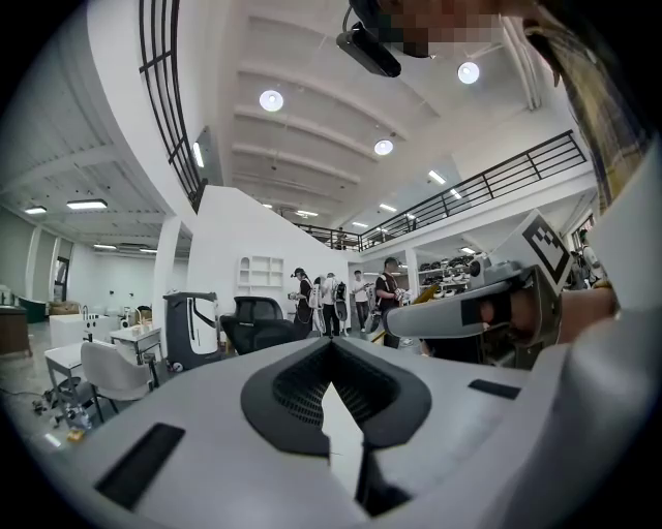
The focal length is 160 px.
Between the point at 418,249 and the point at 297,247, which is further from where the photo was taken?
the point at 418,249

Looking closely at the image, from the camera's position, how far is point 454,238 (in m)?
3.542

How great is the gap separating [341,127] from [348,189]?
9.609 feet

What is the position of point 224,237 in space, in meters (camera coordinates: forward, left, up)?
(2.947, 2.222, 0.558)

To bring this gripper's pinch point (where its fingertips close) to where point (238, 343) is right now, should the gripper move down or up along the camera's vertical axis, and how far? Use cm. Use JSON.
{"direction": "down", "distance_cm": 47.0}

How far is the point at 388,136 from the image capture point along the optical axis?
4.308 metres

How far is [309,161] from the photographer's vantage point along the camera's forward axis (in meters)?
5.311

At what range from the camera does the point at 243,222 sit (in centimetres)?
320.6

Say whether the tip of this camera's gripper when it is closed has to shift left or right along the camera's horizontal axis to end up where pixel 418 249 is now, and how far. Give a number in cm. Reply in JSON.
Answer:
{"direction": "right", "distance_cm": 282.6}

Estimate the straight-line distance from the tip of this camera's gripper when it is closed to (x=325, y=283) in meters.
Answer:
3.310

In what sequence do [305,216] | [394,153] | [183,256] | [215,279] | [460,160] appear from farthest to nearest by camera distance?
[305,216] → [394,153] → [183,256] → [460,160] → [215,279]

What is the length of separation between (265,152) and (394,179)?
485.2cm

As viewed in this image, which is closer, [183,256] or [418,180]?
[183,256]

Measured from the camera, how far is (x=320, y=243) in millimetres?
4107

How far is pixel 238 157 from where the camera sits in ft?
15.248

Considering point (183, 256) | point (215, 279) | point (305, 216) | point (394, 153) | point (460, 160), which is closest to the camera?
point (215, 279)

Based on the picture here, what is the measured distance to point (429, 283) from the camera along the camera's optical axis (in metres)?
3.970

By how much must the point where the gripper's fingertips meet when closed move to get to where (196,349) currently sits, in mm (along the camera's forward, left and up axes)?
(1374, 1718, -1064)

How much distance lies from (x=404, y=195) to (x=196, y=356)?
8.160 meters

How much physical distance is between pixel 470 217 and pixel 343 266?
3497mm

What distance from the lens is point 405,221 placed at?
17.997ft

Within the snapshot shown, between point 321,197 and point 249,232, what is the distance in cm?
500.6

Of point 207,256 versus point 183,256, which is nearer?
point 207,256

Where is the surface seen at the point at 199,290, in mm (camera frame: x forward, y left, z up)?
(2498, 2531, -541)

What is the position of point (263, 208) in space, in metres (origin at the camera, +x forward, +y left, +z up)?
(3.508, 1.600, 1.341)

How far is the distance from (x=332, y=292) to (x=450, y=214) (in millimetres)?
3984

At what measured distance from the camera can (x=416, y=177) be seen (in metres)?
4.973
